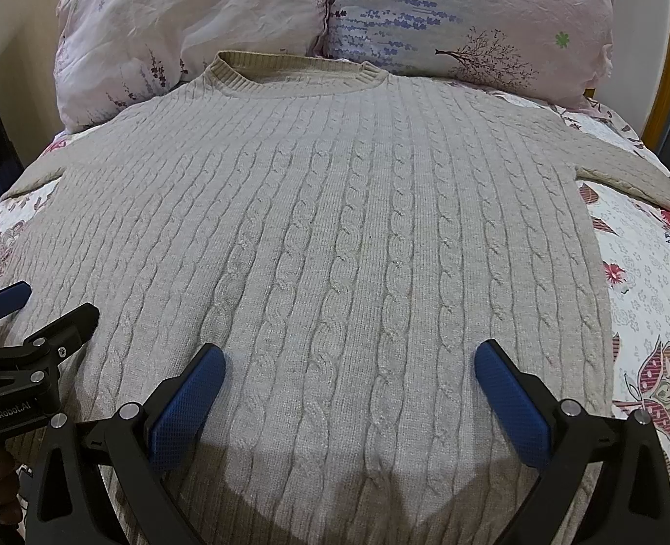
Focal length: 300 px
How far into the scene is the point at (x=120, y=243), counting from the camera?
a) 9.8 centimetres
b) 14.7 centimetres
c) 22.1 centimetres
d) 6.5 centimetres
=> b)
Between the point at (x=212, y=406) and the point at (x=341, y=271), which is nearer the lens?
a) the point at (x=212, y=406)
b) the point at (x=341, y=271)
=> a)
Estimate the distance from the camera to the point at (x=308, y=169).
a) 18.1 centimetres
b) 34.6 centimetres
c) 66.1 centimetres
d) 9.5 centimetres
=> a)
